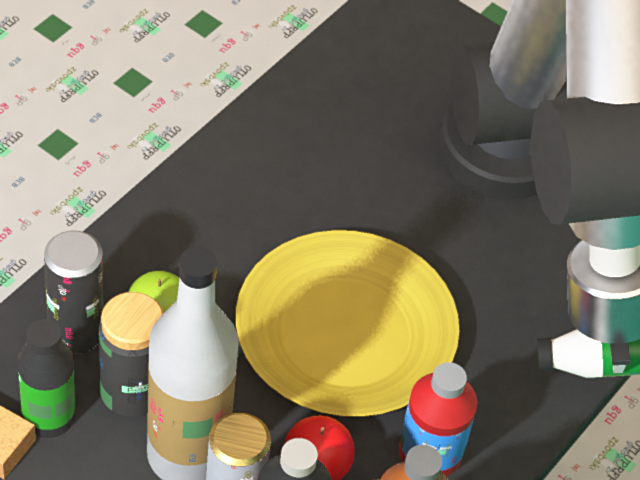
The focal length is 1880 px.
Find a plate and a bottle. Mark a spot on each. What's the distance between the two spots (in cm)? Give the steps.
Plate: at (345, 322), depth ≈ 184.9 cm
Bottle: at (189, 372), depth ≈ 157.7 cm
Gap in the image plane ≈ 13.8 cm
Depth gap = 184.9 - 157.7 = 27.2 cm
Straight-line distance = √(gap in the image plane² + depth gap²) = √(13.8² + 27.2²) = 30.5 cm
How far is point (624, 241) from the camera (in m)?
1.56
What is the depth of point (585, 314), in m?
1.64
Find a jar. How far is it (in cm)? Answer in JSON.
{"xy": [126, 351], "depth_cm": 168.0}
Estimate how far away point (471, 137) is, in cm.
190.7
